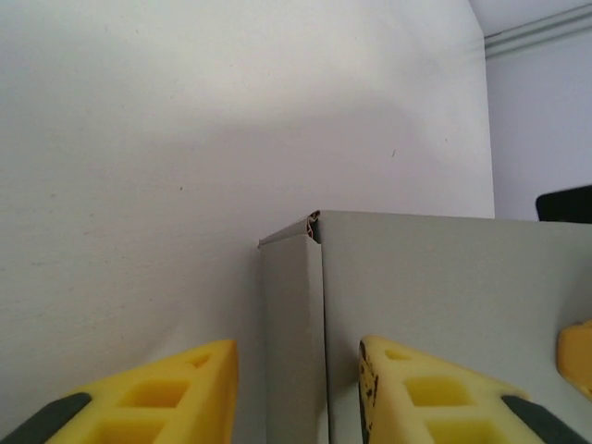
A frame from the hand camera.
Looking through the camera, pixel column 49, row 354 is about 8 cm away.
For pixel column 401, row 199 versus the paper box at column 293, row 324, closer to the camera is the paper box at column 293, row 324.
In the depth comparison of pixel column 137, row 295 and pixel column 252, row 171, the closer one is pixel column 137, row 295.
